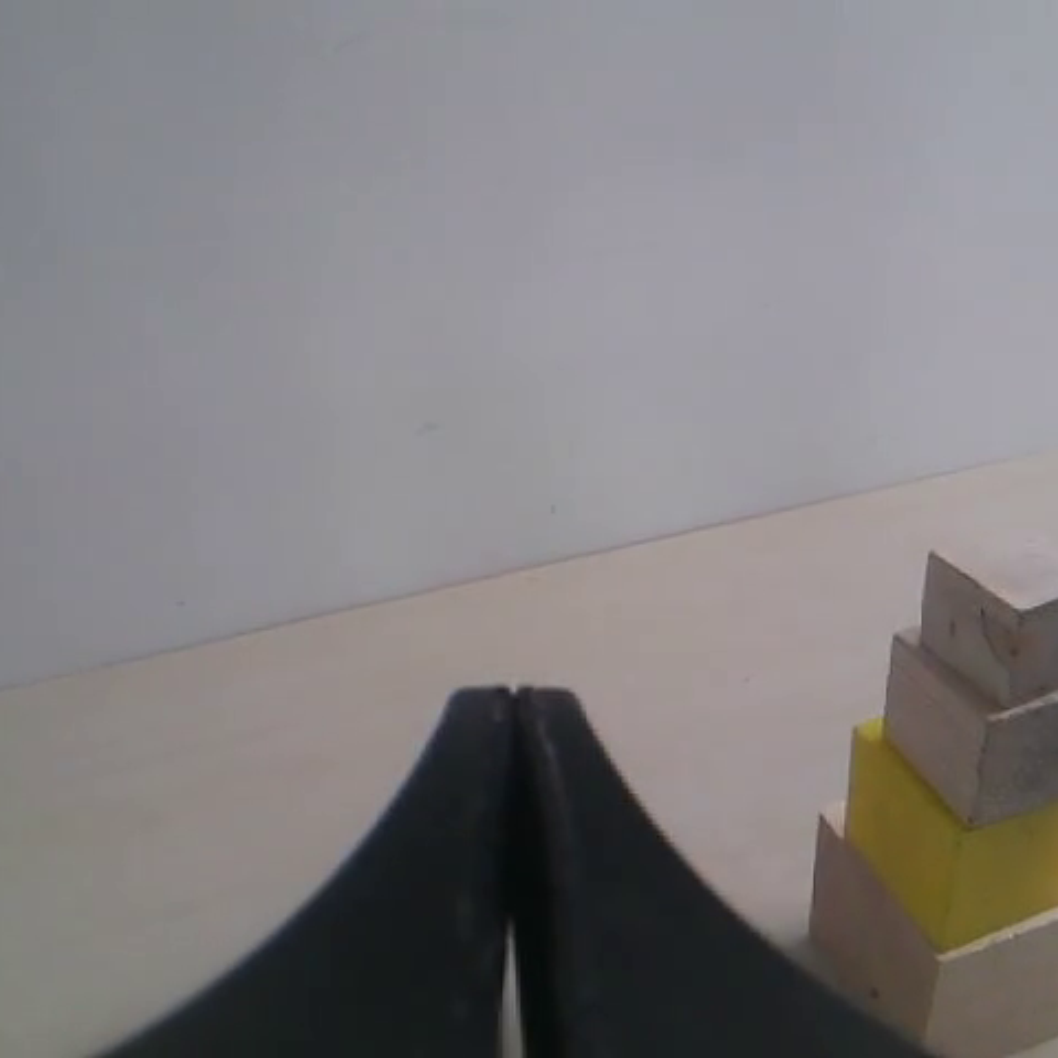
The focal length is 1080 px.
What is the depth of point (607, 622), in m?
0.69
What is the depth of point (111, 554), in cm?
65.8
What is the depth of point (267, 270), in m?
0.60
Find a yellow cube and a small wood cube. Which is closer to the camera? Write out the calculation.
Yellow cube: pixel (964, 880), depth ≈ 38.0 cm
Small wood cube: pixel (1017, 618), depth ≈ 33.2 cm
Comparison: 33.2 < 38.0
Closer: small wood cube
